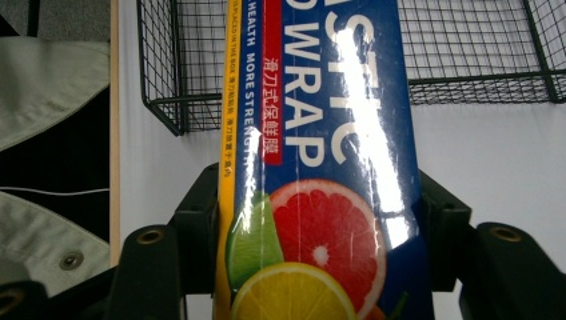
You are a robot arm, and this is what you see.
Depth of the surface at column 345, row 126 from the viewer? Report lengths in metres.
The surface at column 345, row 126 sits about 0.069 m away.
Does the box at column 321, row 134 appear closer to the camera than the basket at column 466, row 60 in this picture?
yes
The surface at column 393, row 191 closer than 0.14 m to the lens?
yes
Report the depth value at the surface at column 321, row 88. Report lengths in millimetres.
Maybe 71 mm.
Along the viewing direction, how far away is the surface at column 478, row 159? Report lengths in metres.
The surface at column 478, row 159 sits about 0.273 m away.
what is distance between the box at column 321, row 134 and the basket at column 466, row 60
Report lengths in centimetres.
roughly 29.8 cm
